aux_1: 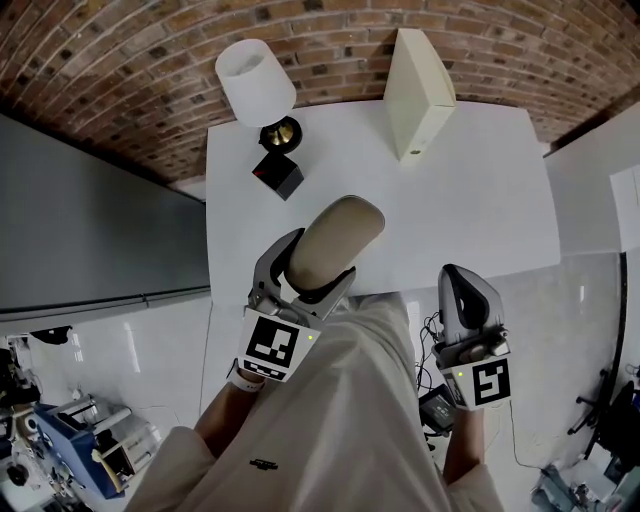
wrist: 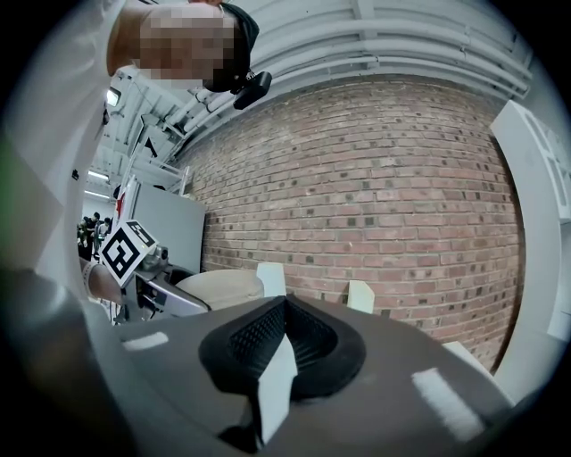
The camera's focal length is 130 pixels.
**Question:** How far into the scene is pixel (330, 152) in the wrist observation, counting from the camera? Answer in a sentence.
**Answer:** That's 0.666 m.

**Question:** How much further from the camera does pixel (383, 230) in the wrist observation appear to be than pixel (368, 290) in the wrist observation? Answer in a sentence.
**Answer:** I'd say 0.135 m.

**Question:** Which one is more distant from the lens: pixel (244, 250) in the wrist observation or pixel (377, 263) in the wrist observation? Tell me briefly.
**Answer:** Pixel (244, 250) in the wrist observation, I'd say.

